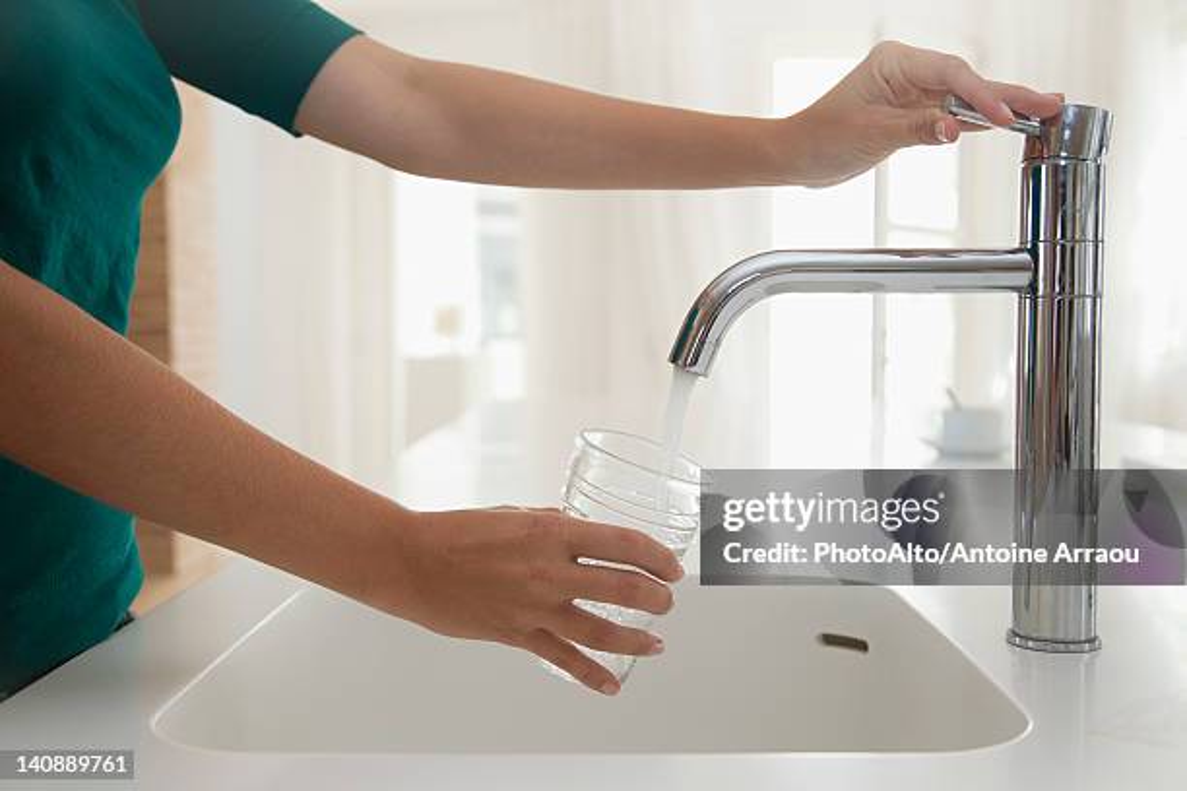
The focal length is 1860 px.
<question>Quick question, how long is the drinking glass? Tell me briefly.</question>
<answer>My estimate is 12.2 centimeters.</answer>
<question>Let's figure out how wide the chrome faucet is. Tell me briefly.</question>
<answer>22.6 centimeters wide.</answer>
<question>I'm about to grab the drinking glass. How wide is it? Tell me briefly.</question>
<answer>About 6.8 centimeters.</answer>
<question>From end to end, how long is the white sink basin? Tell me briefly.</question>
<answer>Looks like 51.9 centimeters.</answer>
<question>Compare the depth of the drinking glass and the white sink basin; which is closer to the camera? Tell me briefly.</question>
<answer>The closer one is the drinking glass.</answer>
